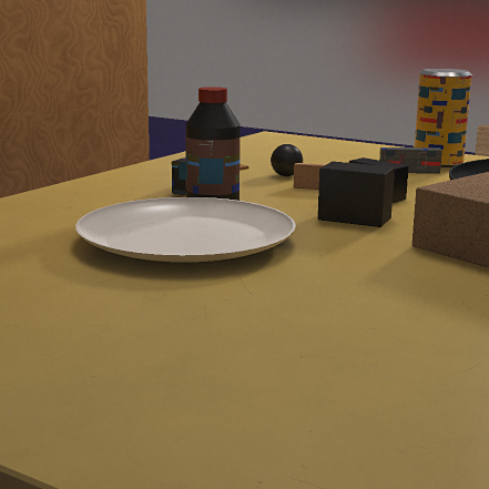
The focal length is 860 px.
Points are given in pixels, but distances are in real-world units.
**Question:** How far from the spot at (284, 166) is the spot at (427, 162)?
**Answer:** 0.188 metres

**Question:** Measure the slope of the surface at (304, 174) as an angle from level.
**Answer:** 90°

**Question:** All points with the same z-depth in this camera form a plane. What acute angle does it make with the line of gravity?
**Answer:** 17°

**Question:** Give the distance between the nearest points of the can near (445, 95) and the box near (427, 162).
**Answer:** 0.024 metres

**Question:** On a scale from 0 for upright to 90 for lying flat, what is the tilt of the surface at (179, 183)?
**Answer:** 0°

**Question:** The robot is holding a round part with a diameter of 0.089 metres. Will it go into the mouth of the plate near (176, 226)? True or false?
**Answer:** true

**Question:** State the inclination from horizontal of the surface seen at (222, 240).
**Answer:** 0°

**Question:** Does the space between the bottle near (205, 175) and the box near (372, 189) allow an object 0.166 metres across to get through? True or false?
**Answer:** false

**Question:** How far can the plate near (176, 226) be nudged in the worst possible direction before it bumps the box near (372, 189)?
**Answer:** 0.052 metres

